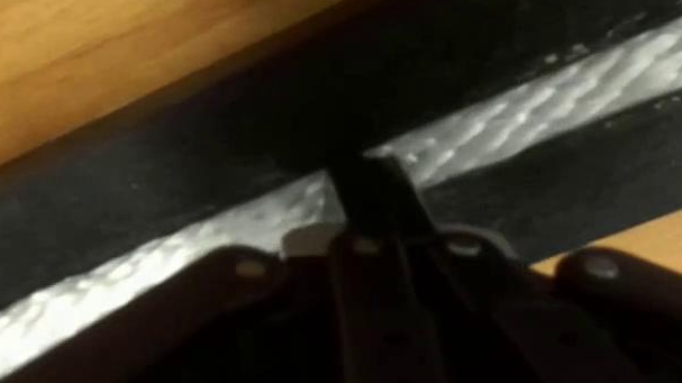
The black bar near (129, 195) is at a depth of 17.1 cm.
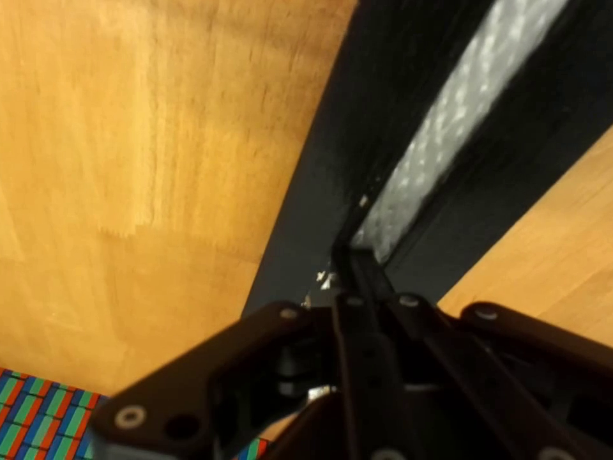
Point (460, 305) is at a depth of 27.4 cm.
